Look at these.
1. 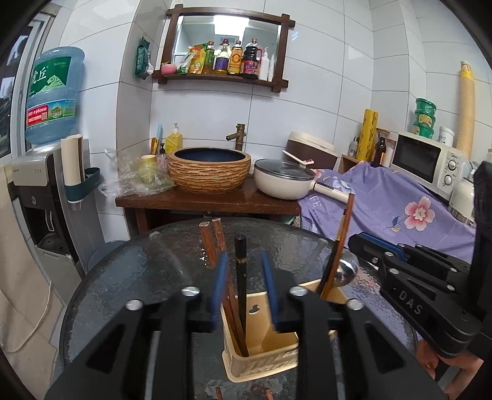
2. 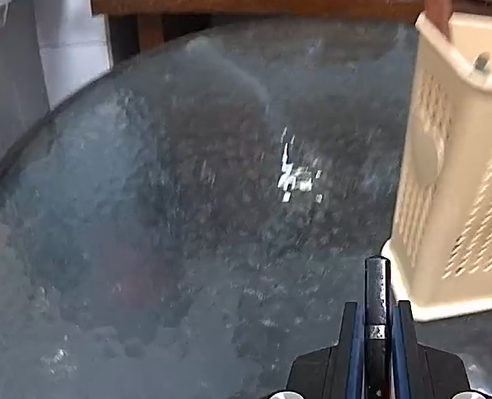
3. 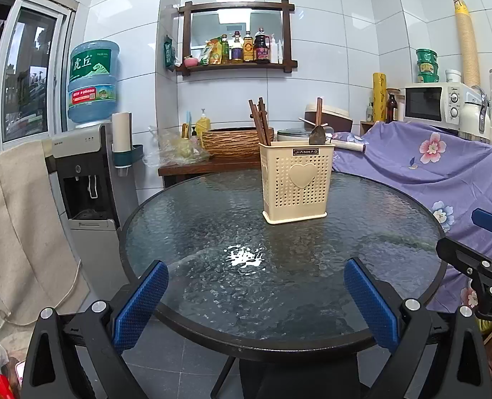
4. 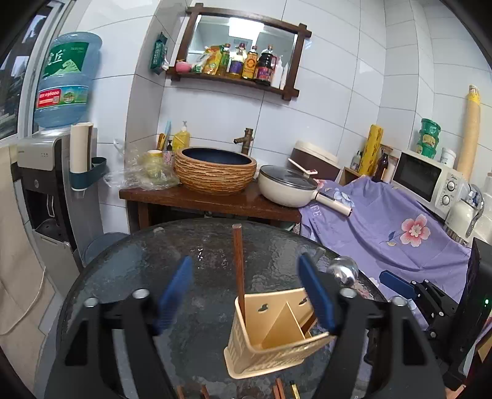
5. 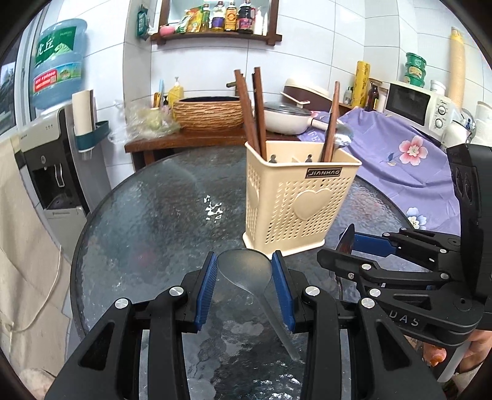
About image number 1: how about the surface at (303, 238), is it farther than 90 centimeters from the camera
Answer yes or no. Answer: no
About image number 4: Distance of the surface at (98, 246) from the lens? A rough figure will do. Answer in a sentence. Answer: The photo places the surface at (98, 246) at a depth of 66 centimeters.
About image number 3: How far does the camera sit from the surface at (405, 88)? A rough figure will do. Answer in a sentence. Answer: Looking through the camera, the surface at (405, 88) is about 93 centimeters away.
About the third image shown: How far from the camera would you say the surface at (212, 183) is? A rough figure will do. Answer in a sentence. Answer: Looking through the camera, the surface at (212, 183) is about 73 centimeters away.
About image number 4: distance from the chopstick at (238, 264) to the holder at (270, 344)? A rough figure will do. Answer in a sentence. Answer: The straight-line distance between the chopstick at (238, 264) and the holder at (270, 344) is 19 centimeters.
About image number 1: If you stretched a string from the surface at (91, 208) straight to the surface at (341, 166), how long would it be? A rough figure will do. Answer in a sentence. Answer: The distance from the surface at (91, 208) to the surface at (341, 166) is 154 centimeters.
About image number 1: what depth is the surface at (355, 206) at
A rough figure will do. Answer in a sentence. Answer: From the lens, the surface at (355, 206) is about 72 centimeters away.
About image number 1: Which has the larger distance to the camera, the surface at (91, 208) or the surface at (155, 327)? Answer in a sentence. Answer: In terms of distance to the camera, between the surface at (91, 208) and the surface at (155, 327) the larger belongs to the surface at (91, 208).
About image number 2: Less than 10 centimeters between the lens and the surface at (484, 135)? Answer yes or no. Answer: no
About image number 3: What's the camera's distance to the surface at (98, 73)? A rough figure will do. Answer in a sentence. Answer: In camera coordinates, the surface at (98, 73) has a depth of 67 centimeters.
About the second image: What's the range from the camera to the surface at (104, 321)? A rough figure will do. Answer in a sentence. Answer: Along the camera's viewing axis, the surface at (104, 321) is 26 centimeters out.
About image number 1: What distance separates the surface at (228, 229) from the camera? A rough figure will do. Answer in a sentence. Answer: Relative to the camera, the surface at (228, 229) sits at a depth of 57 centimeters.
